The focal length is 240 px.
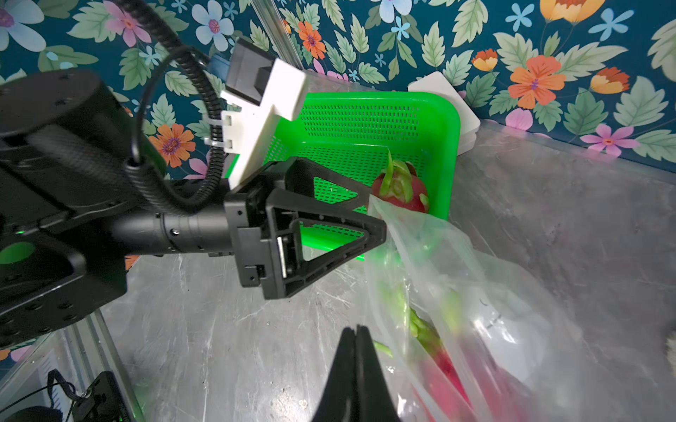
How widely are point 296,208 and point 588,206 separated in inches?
16.50

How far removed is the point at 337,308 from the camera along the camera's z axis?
37.5 cm

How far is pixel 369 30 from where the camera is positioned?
0.468 metres

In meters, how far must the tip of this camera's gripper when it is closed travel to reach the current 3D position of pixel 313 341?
0.309

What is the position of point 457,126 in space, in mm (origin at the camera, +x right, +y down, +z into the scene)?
(156, -105, 340)

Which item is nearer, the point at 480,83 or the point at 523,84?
the point at 523,84

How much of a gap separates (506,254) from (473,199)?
9.3 centimetres

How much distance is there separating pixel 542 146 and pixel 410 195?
275mm

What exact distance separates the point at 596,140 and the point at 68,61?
0.872m

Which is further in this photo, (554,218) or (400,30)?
(400,30)

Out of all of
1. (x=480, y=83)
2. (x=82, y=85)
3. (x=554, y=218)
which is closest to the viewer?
(x=82, y=85)

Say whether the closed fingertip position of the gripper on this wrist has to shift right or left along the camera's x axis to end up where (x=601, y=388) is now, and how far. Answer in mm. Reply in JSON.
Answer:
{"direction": "right", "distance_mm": 278}

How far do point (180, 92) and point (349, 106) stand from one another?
40.4 centimetres

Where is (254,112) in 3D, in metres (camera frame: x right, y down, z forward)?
(-0.058, -0.053, 0.145)

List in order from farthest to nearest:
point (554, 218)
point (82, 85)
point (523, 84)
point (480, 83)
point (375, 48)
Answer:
1. point (375, 48)
2. point (480, 83)
3. point (523, 84)
4. point (554, 218)
5. point (82, 85)

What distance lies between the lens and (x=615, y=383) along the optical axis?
259mm

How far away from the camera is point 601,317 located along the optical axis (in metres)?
0.285

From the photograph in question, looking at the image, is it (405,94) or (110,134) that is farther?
(405,94)

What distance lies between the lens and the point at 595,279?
30.2 centimetres

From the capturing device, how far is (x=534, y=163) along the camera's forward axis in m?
0.382

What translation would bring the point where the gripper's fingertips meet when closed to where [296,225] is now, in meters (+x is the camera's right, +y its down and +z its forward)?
(-0.037, -0.038, 0.069)

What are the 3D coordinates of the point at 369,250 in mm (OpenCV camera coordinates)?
(17, 34, 190)

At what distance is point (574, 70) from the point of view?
323 millimetres

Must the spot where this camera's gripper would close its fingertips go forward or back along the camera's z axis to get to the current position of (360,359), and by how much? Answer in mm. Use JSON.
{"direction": "back", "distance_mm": 20}

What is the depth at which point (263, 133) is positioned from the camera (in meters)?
0.152

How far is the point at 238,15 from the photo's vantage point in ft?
1.830

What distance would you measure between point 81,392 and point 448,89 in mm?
837
